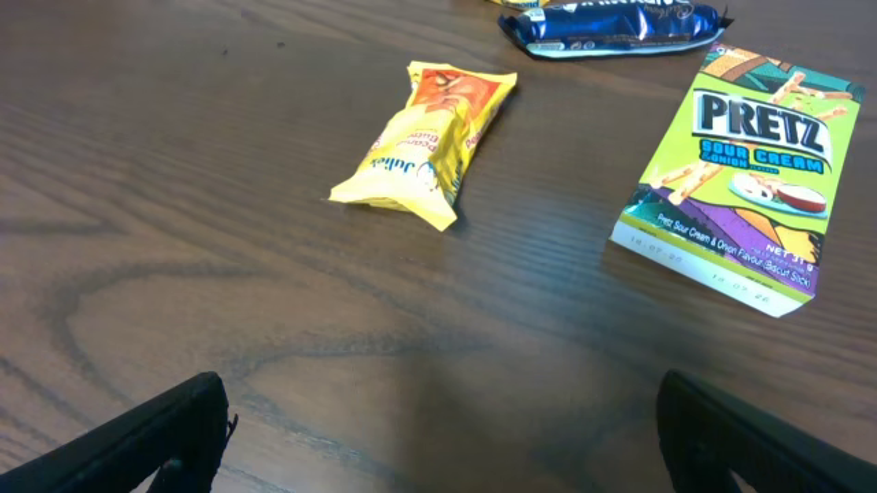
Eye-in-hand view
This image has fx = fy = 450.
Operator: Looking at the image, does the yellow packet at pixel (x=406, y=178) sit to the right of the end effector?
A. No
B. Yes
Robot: A. No
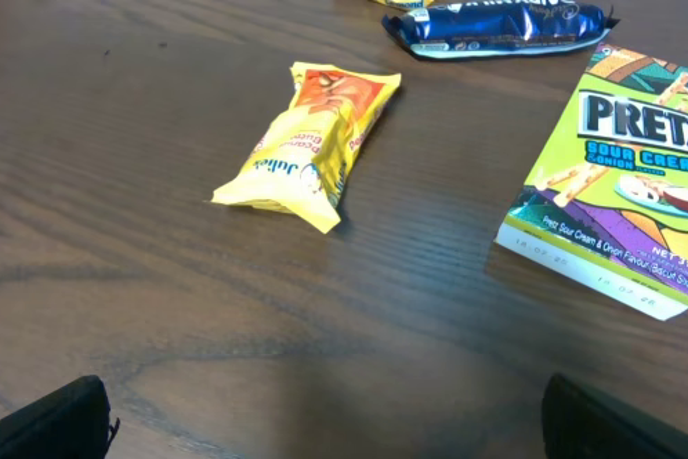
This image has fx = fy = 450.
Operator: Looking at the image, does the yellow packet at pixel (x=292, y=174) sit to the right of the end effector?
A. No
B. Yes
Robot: A. No
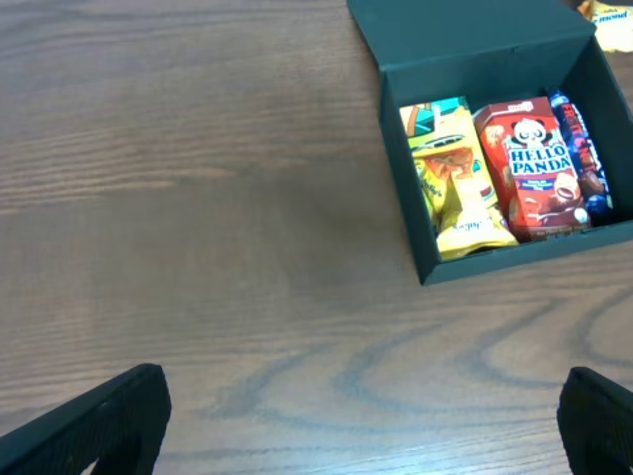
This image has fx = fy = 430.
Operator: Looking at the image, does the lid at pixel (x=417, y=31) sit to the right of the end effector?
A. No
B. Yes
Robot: B. Yes
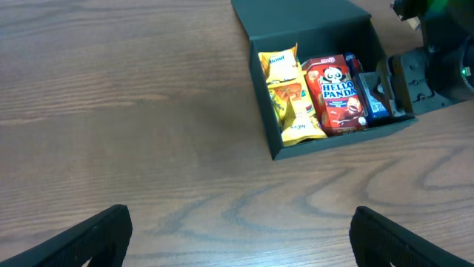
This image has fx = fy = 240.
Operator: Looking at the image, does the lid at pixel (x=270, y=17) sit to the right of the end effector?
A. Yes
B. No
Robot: A. Yes
